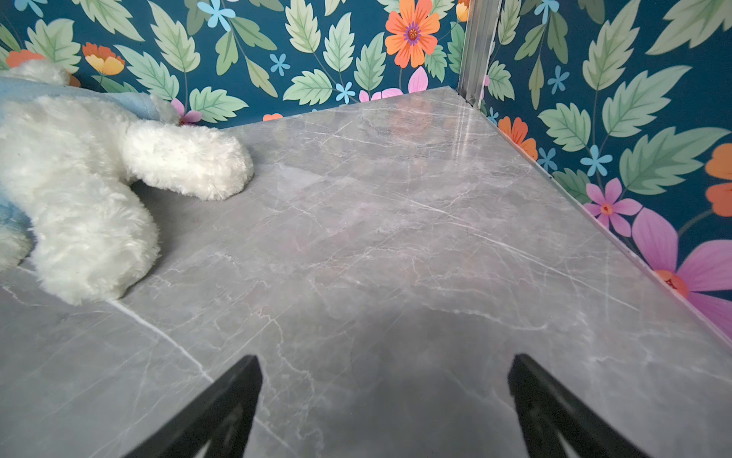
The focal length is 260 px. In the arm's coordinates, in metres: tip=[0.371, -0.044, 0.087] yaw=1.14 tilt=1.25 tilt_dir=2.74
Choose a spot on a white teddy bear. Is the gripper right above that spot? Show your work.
White teddy bear: pixel (82, 142)
Spot straight below the gripper: (389, 418)
Error right in the image ≈ -0.242 m
Error up in the image ≈ 0.158 m
Image right, in the arm's axes = (cos(yaw), sin(yaw)) = (cos(1.14), sin(1.14)) = (0.418, 0.909)
Image up, in the arm's axes = (-sin(yaw), cos(yaw)) = (-0.909, 0.418)
Move = error right * image right + error up * image up = -0.242 * (0.418, 0.909) + 0.158 * (-0.909, 0.418) = (-0.245, -0.154) m
Goal = tip + move = (0.371, -0.044) + (-0.245, -0.154) = (0.126, -0.198) m
Distance to move = sqrt((-0.245)^2 + (-0.154)^2) = 0.289 m
Lined up (within 0.02 m)? 0.289 >= 0.02, so no
